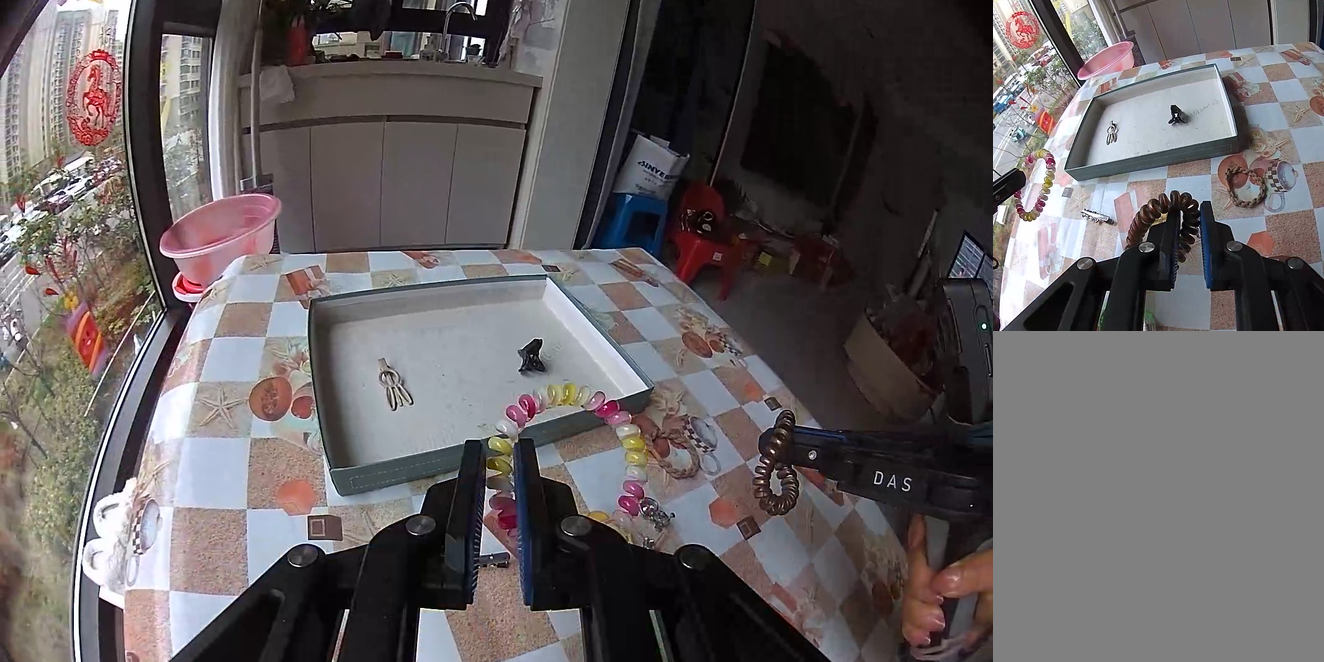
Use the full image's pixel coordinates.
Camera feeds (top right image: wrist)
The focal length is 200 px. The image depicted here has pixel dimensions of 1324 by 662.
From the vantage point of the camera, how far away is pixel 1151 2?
1.104m

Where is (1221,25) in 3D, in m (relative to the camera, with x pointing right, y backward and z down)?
(0.430, -1.167, -1.037)

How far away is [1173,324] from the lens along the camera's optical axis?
174 mm

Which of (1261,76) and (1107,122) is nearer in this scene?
(1261,76)

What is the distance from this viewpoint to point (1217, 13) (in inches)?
43.05

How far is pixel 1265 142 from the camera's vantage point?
0.260 meters

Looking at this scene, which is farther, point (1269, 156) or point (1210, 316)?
point (1269, 156)

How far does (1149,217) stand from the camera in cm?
11.2

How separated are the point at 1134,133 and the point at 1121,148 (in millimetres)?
38

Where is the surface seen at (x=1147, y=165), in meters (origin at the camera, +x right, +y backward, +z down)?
(-0.017, -0.302, 0.001)

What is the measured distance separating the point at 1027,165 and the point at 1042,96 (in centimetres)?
103.6

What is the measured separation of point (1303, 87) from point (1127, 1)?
4.685ft

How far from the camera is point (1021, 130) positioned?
0.861 meters

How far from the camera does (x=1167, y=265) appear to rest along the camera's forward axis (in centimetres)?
6.9

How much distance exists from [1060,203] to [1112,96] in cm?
26.2

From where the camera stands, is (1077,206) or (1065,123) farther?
(1065,123)

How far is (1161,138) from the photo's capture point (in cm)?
33.2
